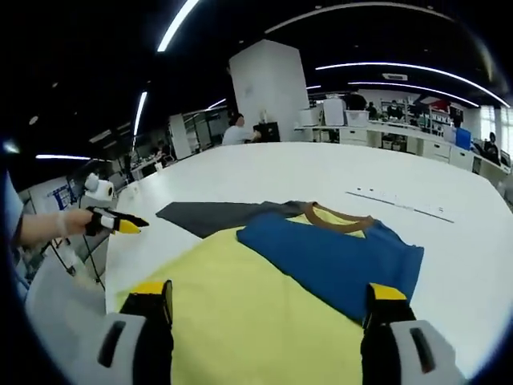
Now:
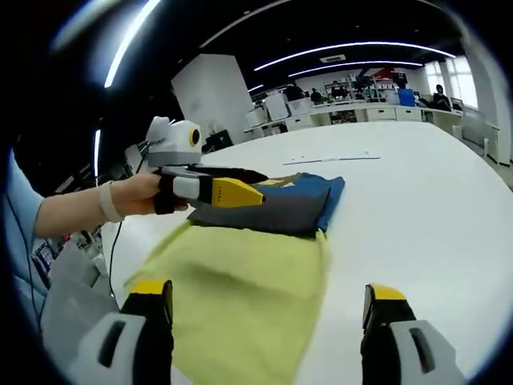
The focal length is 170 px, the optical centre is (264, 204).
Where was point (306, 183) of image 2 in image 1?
[379, 239]
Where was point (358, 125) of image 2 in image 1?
[420, 161]
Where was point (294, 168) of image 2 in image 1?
[360, 204]
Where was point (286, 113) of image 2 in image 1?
[342, 121]
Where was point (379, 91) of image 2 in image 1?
[433, 121]
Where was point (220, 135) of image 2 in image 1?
[269, 126]
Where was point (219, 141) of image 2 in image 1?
[266, 132]
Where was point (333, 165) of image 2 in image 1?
[407, 216]
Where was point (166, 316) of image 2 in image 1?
on the gripper
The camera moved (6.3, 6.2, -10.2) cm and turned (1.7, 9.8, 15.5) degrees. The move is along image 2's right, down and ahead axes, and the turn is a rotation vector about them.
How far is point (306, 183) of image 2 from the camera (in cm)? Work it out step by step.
In image 1: (379, 239)
Lens distortion: too large to triangulate
Depth by eye ≈ 34.6 cm
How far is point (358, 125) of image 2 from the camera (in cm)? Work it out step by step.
In image 1: (420, 161)
Lens distortion: too large to triangulate
Depth by eye ≈ 69.4 cm
